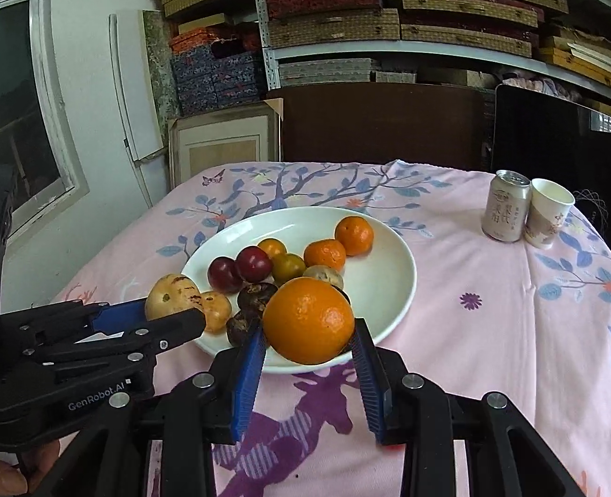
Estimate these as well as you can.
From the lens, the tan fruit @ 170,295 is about 16.4 centimeters away.
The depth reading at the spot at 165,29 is 109.8 centimeters.
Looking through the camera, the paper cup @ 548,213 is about 28.1 centimeters away.
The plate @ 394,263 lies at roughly 30.7 centimeters from the camera.
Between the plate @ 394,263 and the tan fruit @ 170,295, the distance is 23.2 centimeters.
